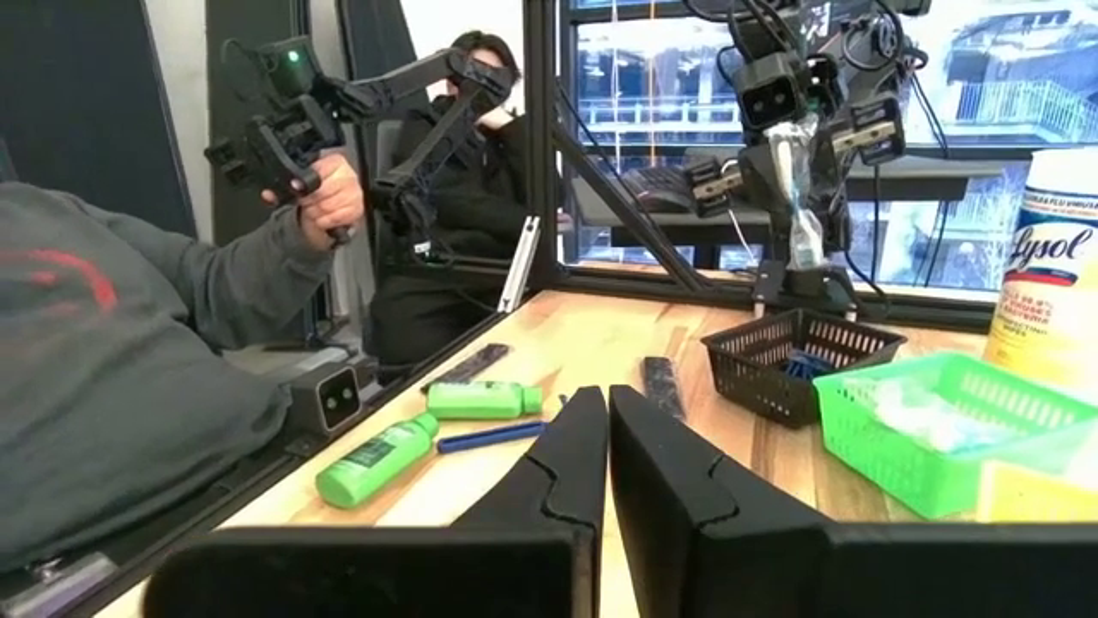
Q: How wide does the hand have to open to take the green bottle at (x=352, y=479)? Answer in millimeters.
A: 32 millimeters
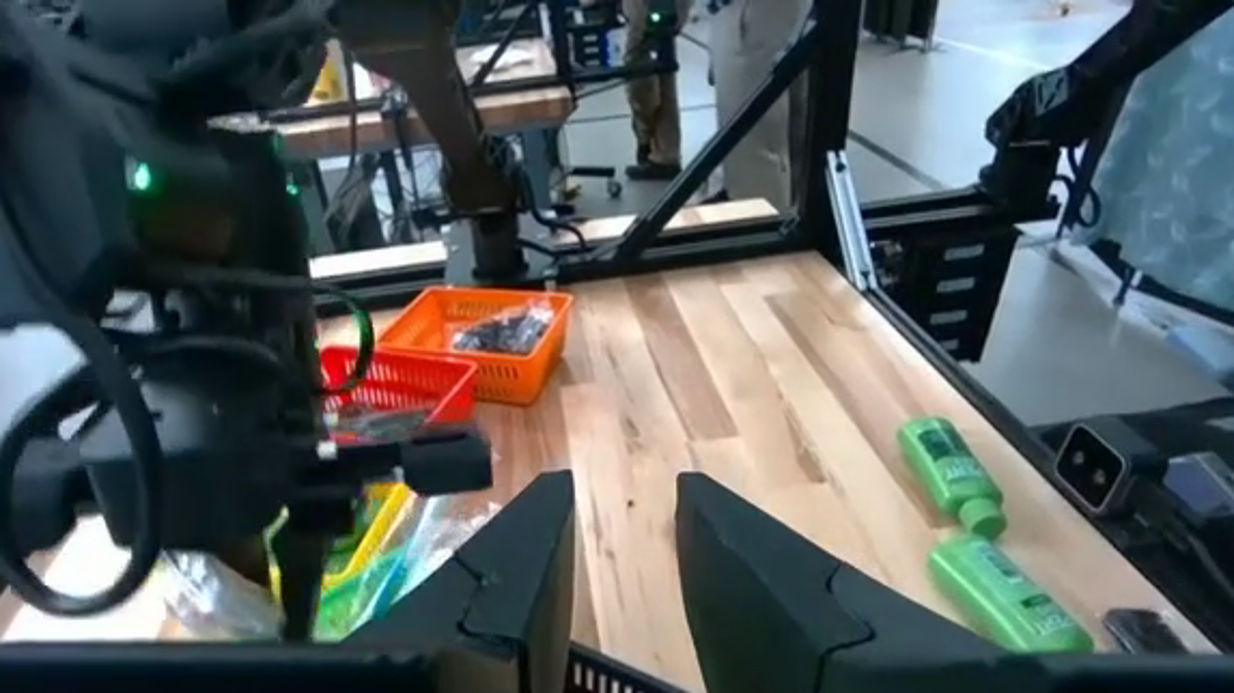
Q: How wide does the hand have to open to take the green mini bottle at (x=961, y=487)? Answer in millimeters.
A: 40 millimeters
